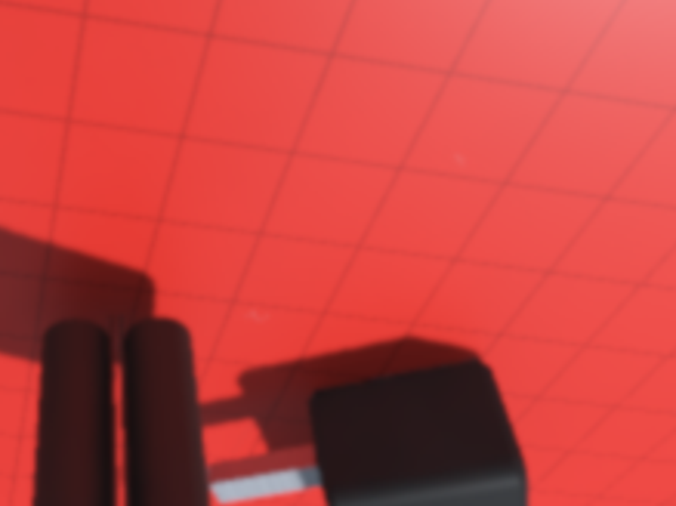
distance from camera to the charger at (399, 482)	0.127 meters
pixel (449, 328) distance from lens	0.136 meters
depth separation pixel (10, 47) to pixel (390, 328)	0.045 meters
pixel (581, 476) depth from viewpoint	0.173 meters
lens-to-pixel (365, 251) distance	0.121 meters
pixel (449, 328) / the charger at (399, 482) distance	0.024 meters
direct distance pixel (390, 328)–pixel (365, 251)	0.018 meters
